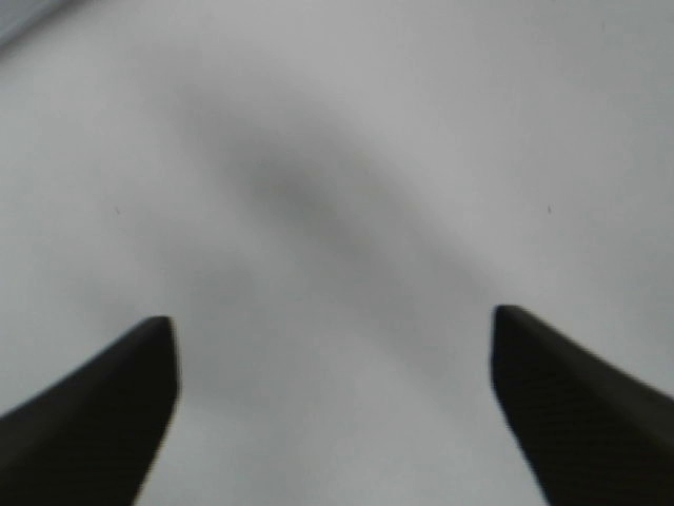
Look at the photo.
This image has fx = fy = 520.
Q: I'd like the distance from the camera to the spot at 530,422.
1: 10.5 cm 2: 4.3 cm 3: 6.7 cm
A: 1: 10.5 cm
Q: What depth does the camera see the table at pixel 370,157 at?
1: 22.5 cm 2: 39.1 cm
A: 1: 22.5 cm
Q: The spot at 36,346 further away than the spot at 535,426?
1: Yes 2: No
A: 1: Yes
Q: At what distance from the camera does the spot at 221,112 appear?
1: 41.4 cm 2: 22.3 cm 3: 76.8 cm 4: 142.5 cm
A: 2: 22.3 cm
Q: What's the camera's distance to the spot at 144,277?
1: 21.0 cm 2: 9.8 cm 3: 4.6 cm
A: 1: 21.0 cm
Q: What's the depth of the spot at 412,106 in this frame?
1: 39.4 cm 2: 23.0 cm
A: 2: 23.0 cm
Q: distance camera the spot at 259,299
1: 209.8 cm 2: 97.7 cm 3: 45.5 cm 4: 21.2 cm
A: 4: 21.2 cm
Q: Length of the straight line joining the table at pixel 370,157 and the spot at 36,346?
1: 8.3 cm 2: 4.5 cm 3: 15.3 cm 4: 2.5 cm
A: 3: 15.3 cm
